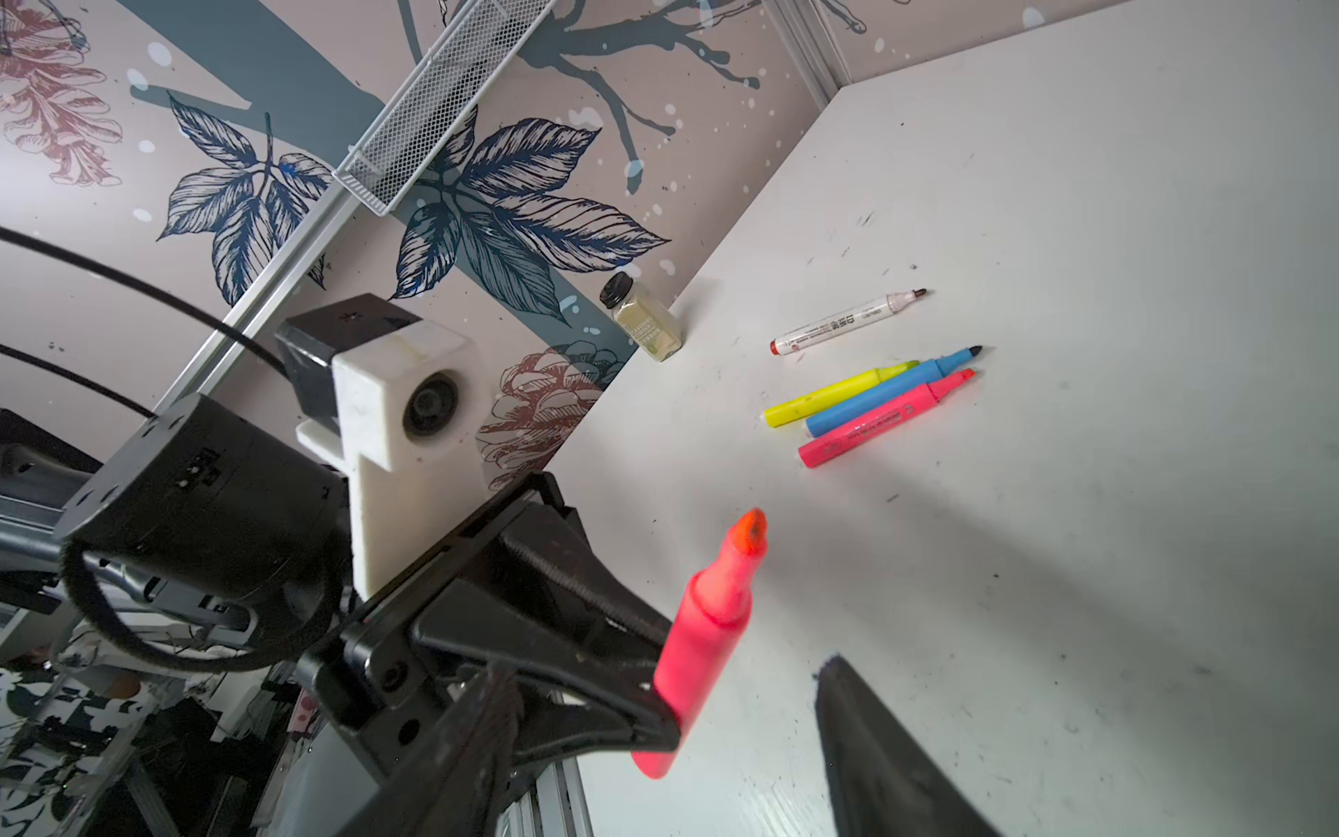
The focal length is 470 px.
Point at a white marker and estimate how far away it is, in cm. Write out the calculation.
Location: (886, 306)
Edges: (771, 349), (926, 290)
Size in the image = √((926 − 771)² + (349 − 290)²) = 166 px
Actual size ≈ 13.4 cm
Distance from the camera = focal length × actual size ÷ size in the image = 470 × 13.4 ÷ 166 = 37.9 cm
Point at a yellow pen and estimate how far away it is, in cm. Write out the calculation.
Location: (816, 402)
Edges: (766, 421), (919, 362)
Size in the image = √((919 − 766)² + (421 − 362)²) = 164 px
Actual size ≈ 11.7 cm
Distance from the camera = focal length × actual size ÷ size in the image = 470 × 11.7 ÷ 164 = 33.5 cm
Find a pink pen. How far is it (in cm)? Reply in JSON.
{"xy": [862, 428], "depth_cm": 32.1}
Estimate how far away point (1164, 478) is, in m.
0.21
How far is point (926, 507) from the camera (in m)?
0.27
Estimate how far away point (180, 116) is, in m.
0.47
